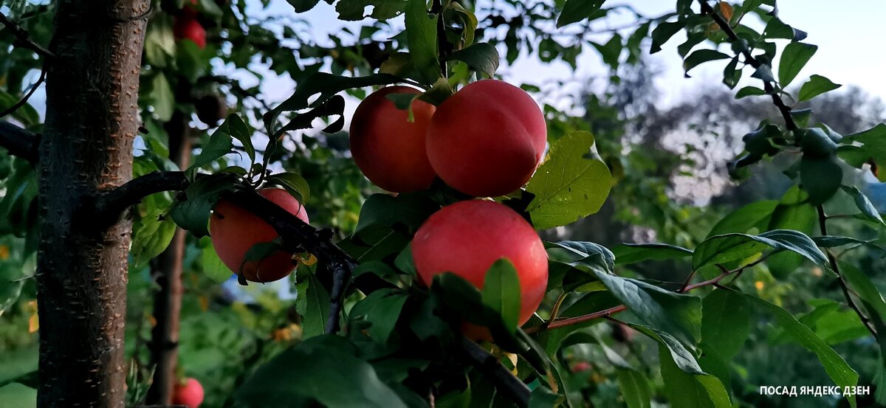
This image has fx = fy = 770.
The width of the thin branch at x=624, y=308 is 0.2cm.
